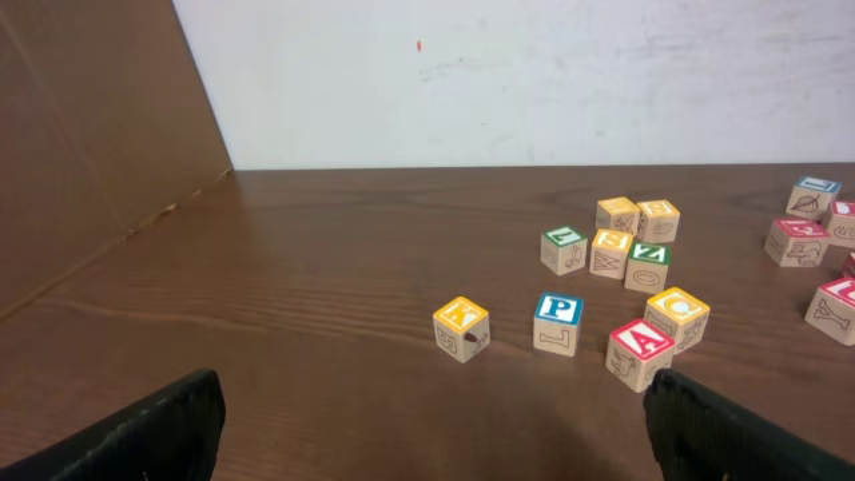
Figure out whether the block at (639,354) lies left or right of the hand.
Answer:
right
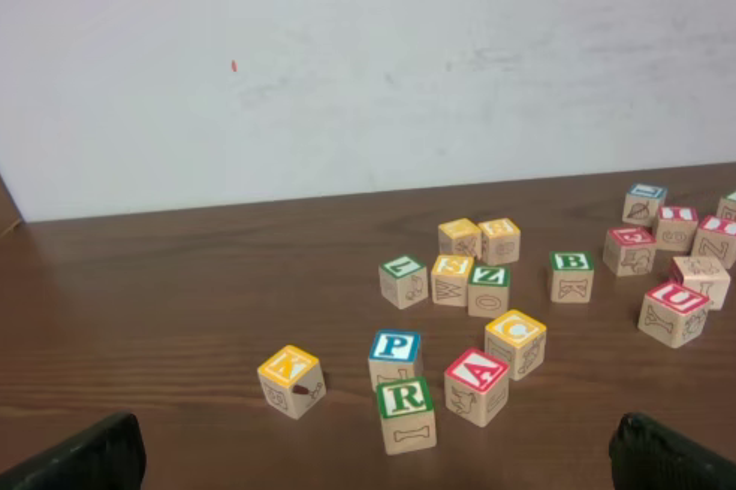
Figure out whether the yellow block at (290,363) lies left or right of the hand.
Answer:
left
